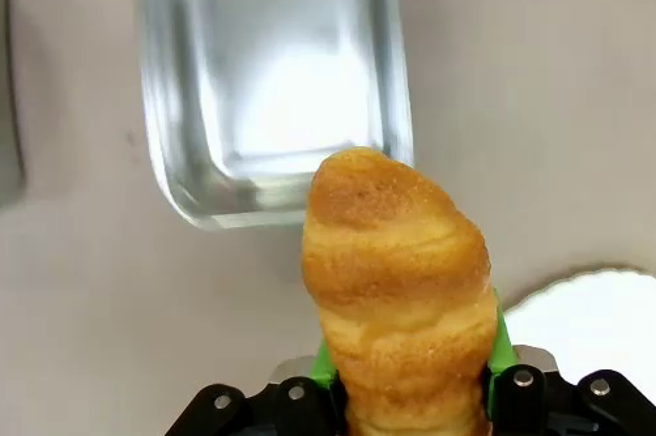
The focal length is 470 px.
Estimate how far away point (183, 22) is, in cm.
24.7
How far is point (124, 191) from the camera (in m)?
0.279
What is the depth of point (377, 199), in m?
0.105
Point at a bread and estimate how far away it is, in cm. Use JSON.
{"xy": [395, 260], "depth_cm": 10.2}
